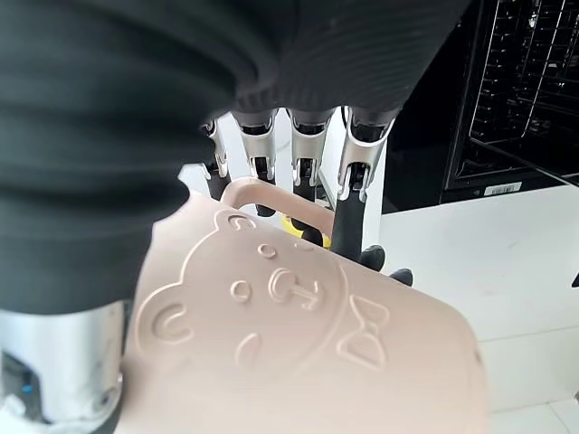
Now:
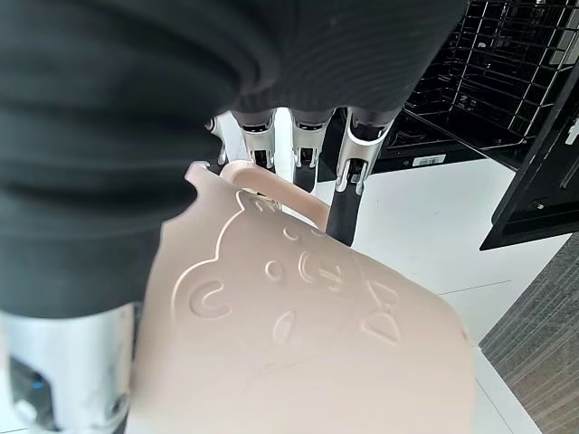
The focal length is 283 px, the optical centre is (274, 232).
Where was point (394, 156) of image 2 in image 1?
[465, 186]
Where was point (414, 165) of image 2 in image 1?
[486, 194]
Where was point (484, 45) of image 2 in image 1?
[556, 72]
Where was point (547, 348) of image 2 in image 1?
out of view
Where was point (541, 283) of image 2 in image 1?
out of view
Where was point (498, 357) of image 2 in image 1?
out of view
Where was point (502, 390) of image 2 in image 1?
out of view
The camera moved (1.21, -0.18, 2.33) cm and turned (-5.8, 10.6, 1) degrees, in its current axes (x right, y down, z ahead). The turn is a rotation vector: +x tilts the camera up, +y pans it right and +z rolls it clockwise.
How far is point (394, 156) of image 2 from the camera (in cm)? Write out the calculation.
In image 1: (465, 186)
Lens distortion: small
Without the rotation = (465, 186) rotated by (5.8, -10.6, -1) degrees = (399, 159)
Shift in x = 399 - 394 = 5 px, too small to triangulate
Depth: about 49.1 cm
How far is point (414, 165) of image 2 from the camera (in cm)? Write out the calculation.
In image 1: (486, 194)
Lens distortion: small
Without the rotation = (486, 194) rotated by (5.8, -10.6, -1) degrees = (416, 167)
Shift in x = 416 - 414 = 2 px, too small to triangulate
Depth: about 51.4 cm
